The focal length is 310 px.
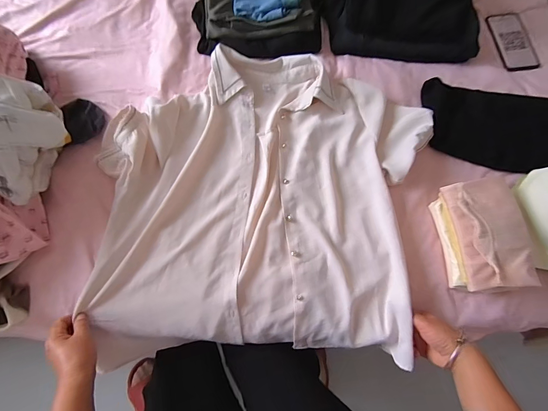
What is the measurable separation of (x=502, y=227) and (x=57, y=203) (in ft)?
2.608

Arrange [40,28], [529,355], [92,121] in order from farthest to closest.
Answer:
[529,355] > [40,28] > [92,121]

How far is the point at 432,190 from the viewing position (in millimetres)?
619

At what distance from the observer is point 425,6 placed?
2.199ft

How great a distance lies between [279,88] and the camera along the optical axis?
667 mm

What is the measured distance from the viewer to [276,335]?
0.550 metres

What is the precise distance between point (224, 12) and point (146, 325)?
64.9cm

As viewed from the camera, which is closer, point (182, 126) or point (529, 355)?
point (182, 126)

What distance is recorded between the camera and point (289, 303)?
533mm

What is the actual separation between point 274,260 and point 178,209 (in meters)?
0.202

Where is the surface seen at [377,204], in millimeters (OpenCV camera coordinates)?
(193, -1, 580)

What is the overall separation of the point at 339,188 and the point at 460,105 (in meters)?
0.295

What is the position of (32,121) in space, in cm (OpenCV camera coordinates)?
(-39.9, -13.9, 49.4)

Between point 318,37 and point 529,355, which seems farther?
point 529,355

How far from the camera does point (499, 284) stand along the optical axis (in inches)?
19.85

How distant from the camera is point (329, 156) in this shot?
62.1 cm

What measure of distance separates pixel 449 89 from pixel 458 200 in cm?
24.2

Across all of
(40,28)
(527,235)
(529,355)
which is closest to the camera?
(527,235)

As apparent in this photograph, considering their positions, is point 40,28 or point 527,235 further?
point 40,28

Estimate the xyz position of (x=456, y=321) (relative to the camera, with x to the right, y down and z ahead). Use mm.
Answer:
(323, 206, 548)

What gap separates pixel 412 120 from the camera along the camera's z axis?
2.014 ft

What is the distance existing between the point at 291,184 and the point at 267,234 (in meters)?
0.112

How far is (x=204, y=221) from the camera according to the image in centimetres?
56.4
